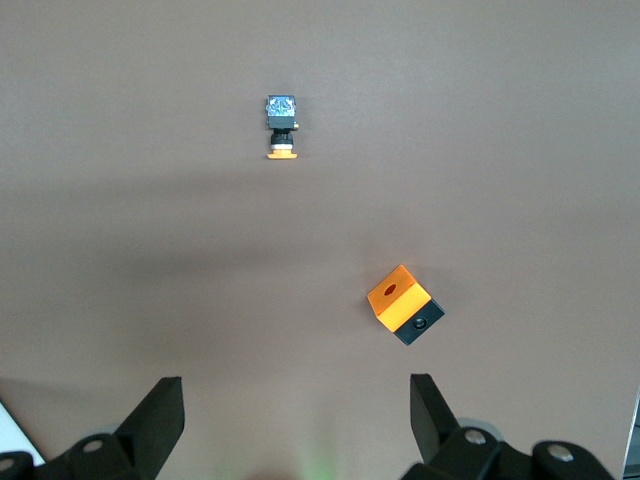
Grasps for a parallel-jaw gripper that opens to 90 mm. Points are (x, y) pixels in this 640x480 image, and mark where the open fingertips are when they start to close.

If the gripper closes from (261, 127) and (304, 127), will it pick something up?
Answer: Yes

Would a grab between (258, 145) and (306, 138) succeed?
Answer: Yes

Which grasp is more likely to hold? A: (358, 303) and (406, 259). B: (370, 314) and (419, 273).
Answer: B

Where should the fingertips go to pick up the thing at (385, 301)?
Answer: [[382, 326], [429, 284]]

